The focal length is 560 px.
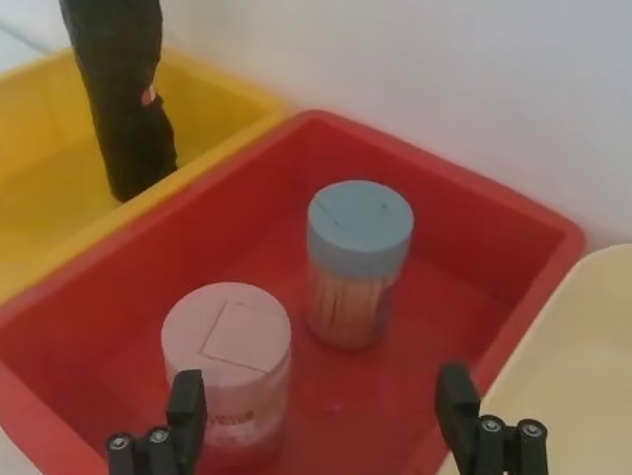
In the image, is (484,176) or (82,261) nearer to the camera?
(82,261)

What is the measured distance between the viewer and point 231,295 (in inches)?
8.73

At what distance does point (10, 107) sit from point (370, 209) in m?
0.270

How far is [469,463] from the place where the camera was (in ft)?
0.465

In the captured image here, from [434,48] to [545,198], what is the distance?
0.102 meters

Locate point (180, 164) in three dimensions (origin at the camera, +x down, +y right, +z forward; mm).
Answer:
(-54, -100, 409)

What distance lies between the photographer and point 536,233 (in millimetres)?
291

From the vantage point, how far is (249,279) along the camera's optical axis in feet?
1.110

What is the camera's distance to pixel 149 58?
12.63 inches

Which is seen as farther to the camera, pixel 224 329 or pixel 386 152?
pixel 386 152

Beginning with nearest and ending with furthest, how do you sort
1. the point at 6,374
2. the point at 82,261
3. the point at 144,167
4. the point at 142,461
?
the point at 142,461, the point at 6,374, the point at 82,261, the point at 144,167

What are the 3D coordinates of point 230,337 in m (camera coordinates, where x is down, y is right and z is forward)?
(0.038, -0.033, 0.208)

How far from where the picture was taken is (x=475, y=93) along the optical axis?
0.304m

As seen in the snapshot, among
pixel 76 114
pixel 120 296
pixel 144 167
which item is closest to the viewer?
pixel 120 296

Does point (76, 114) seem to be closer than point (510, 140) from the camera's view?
No

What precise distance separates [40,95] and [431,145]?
0.896 feet

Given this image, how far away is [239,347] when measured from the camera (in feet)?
0.672

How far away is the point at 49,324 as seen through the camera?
240mm

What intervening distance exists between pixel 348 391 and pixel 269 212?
0.123 m

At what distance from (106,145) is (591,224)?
0.293 metres

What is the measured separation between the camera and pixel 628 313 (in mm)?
295

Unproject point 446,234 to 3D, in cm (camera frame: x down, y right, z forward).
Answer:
(-0.1, 7.6, 32.7)

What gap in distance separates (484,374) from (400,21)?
0.194 metres
